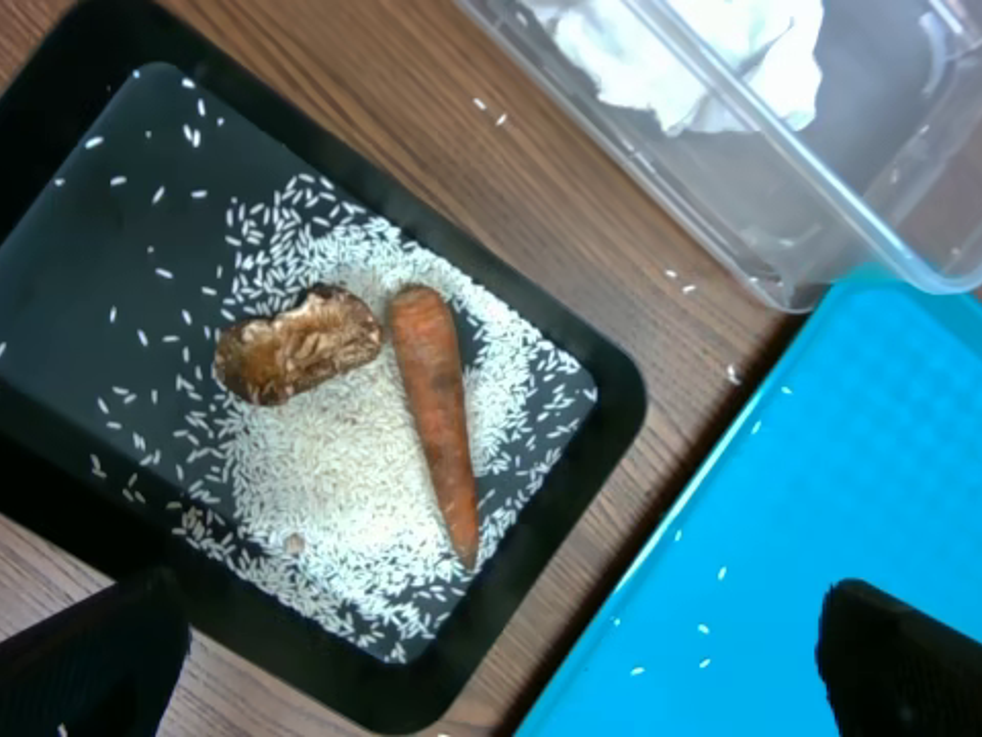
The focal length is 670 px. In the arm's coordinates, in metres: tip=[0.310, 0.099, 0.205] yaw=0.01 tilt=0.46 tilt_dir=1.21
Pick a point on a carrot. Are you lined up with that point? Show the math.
Carrot: pixel (418, 310)
Spot straight below the gripper: (422, 437)
Error right in the image ≈ -0.002 m
Error up in the image ≈ 0.053 m
Image right, in the arm's axes = (cos(yaw), sin(yaw)) = (cos(0.01), sin(0.01)) = (1.000, 0.010)
Image up, in the arm's axes = (-sin(yaw), cos(yaw)) = (-0.010, 1.000)
Move = error right * image right + error up * image up = -0.002 * (1.000, 0.010) + 0.053 * (-0.010, 1.000) = (-0.003, 0.053) m
New position = tip + move = (0.310, 0.099) + (-0.003, 0.053) = (0.307, 0.152) m
Length of the move = sqrt((-0.003)^2 + 0.053^2) = 0.053 m
Lined up (within 0.02 m)? 0.053 >= 0.02, so no
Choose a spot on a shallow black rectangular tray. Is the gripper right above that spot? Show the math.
Shallow black rectangular tray: pixel (115, 37)
Spot straight below the gripper: (422, 437)
Error right in the image ≈ -0.120 m
Error up in the image ≈ 0.157 m
Image right, in the arm's axes = (cos(yaw), sin(yaw)) = (cos(0.01), sin(0.01)) = (1.000, 0.010)
Image up, in the arm's axes = (-sin(yaw), cos(yaw)) = (-0.010, 1.000)
Move = error right * image right + error up * image up = -0.120 * (1.000, 0.010) + 0.157 * (-0.010, 1.000) = (-0.122, 0.156) m
New position = tip + move = (0.310, 0.099) + (-0.122, 0.156) = (0.188, 0.255) m
Length of the move = sqrt((-0.122)^2 + 0.156^2) = 0.198 m
Lined up (within 0.02 m)? 0.198 >= 0.02, so no
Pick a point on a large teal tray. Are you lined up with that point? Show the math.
Large teal tray: pixel (919, 469)
Spot straight below the gripper: (422, 437)
Error right in the image ≈ 0.261 m
Error up in the image ≈ -0.023 m
Image right, in the arm's axes = (cos(yaw), sin(yaw)) = (cos(0.01), sin(0.01)) = (1.000, 0.010)
Image up, in the arm's axes = (-sin(yaw), cos(yaw)) = (-0.010, 1.000)
Move = error right * image right + error up * image up = 0.261 * (1.000, 0.010) + (-0.023) * (-0.010, 1.000) = (0.261, -0.020) m
New position = tip + move = (0.310, 0.099) + (0.261, -0.020) = (0.571, 0.079) m
Length of the move = sqrt(0.261^2 + (-0.020)^2) = 0.262 m
Lined up (within 0.02 m)? 0.262 >= 0.02, so no
